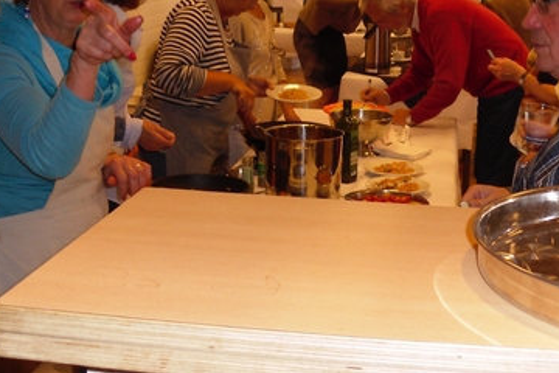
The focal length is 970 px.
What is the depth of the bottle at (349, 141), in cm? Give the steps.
Opposite edges: (346, 99), (349, 183)
Real span ~ 28.8 cm
Apparent span = sqrt((349 - 346)**2 + (183 - 99)**2) = 84 px
Depth = focal length * real span / apparent span = 970 * 28.8 / 84 = 332.6 cm
